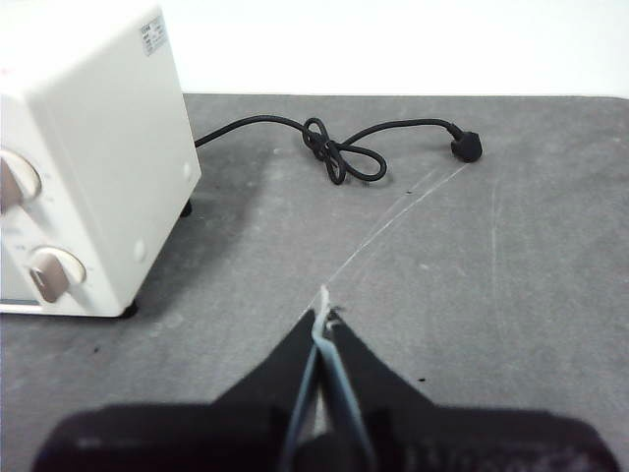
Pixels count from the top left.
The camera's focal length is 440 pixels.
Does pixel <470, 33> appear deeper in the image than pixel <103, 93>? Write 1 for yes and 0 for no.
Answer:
1
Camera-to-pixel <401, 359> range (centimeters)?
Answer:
about 33.2 centimetres
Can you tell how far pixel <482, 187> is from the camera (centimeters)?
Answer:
about 51.1 centimetres
